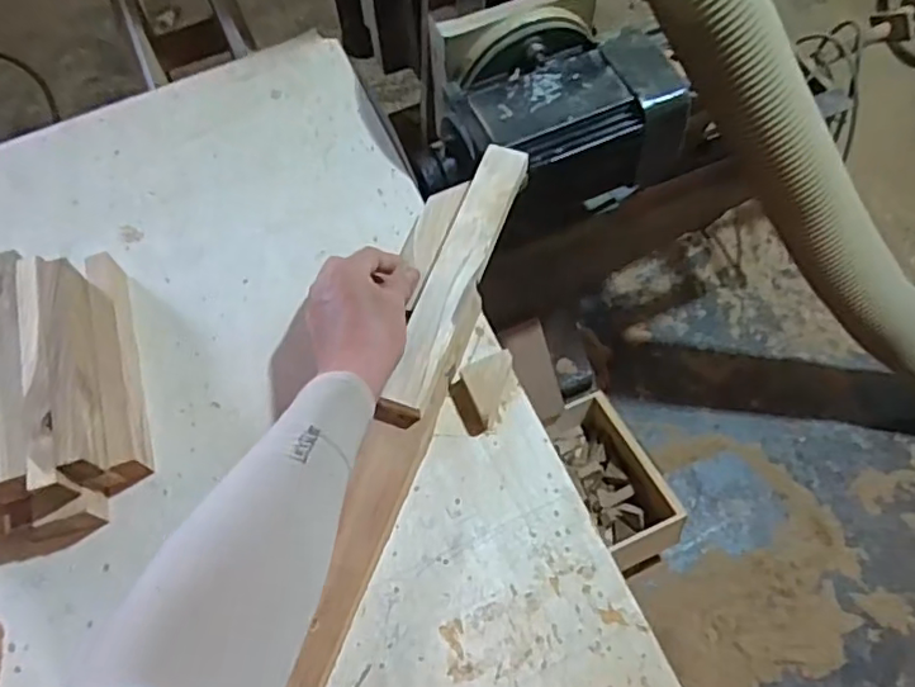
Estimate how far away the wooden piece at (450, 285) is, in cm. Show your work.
Opposite edges: (491, 144), (391, 424)
True span ≈ 26.4 cm
Span in pixels = sqrt((491 - 391)^2 + (424 - 144)^2) = 297 px
Focal length ≈ 710 px
Depth = focal length * true span / span in pixels = 710 * 26.4 / 297 = 63.1 cm
